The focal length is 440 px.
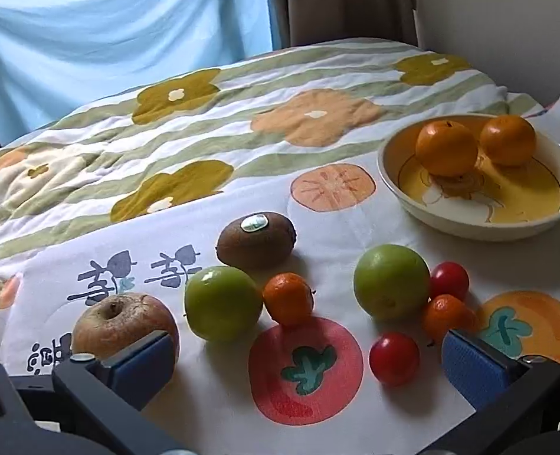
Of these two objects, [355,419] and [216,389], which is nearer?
[355,419]

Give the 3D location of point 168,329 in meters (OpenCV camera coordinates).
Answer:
(-0.070, 0.063, 0.263)

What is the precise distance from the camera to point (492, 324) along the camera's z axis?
27.3 cm

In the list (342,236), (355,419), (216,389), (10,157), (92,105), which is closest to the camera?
(355,419)

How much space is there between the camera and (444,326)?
0.250 m

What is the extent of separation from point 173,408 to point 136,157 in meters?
0.824

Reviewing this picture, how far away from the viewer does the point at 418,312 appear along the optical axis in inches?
11.36

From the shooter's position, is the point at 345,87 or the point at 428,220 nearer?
the point at 428,220

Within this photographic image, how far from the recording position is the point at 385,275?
272 millimetres

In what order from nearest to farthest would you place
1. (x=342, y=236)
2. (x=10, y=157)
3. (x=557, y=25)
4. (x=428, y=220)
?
(x=428, y=220) < (x=342, y=236) < (x=557, y=25) < (x=10, y=157)

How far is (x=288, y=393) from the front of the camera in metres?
0.264

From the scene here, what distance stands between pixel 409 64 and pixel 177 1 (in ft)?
2.905

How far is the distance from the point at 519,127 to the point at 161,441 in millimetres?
422

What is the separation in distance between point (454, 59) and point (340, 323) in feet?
3.472

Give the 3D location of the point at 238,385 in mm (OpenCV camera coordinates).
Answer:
(-28, 103, 274)

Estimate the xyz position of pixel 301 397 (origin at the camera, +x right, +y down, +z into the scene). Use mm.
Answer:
(12, 106, 260)

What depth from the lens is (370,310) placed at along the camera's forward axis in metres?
0.280

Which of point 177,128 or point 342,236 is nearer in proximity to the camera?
point 342,236

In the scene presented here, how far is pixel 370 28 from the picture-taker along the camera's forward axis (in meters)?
1.526

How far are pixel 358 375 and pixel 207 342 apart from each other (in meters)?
0.110

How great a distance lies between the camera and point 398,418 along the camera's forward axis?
23.6cm

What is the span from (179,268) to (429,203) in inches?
8.96

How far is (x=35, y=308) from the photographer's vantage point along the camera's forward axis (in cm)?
36.2
